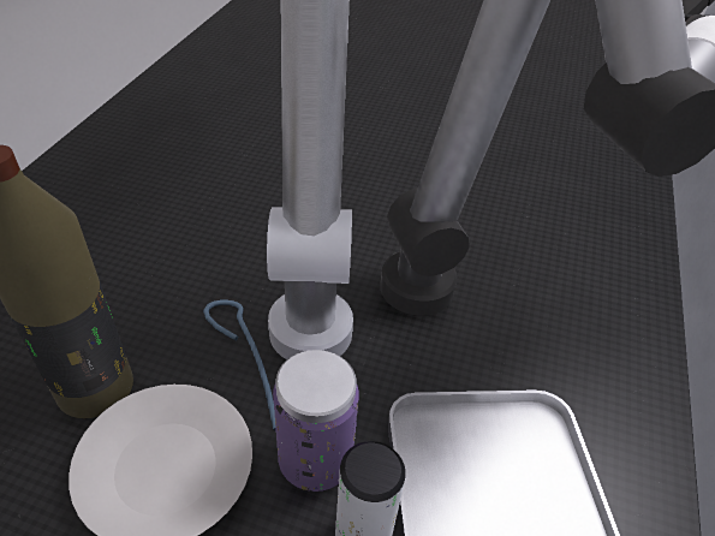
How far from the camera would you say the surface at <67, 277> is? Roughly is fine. 52 centimetres
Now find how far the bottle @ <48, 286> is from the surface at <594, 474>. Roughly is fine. 55 centimetres
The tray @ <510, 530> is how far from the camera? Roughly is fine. 58 centimetres
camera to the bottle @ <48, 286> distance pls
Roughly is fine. 51 centimetres
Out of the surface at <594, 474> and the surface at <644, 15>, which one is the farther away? the surface at <594, 474>
